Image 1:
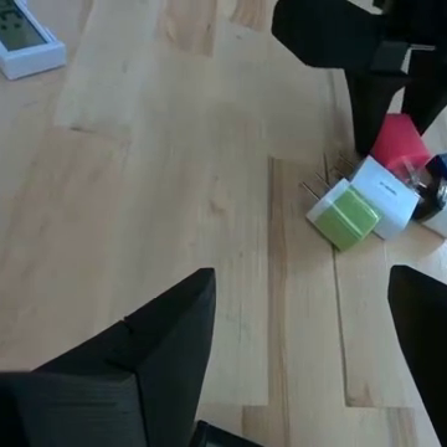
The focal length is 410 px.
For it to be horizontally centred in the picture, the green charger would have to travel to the left.
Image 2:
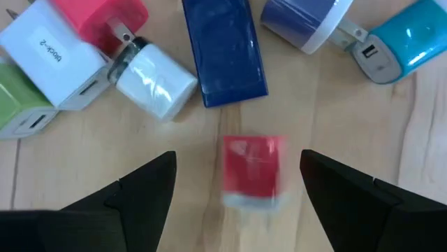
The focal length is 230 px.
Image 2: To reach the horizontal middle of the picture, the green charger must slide right.
